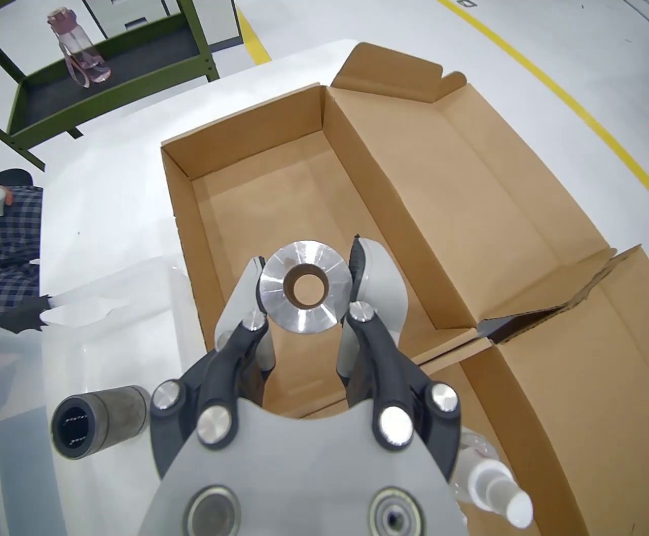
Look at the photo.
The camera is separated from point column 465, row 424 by 22 centimeters.
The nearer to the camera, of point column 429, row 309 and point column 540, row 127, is point column 429, row 309.
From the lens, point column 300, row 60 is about 41 centimeters away.
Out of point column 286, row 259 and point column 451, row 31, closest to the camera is point column 286, row 259.
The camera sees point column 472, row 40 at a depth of 137 centimeters.
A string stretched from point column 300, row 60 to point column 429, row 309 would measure 46 centimeters.
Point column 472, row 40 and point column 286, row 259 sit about 210 centimeters from each other.
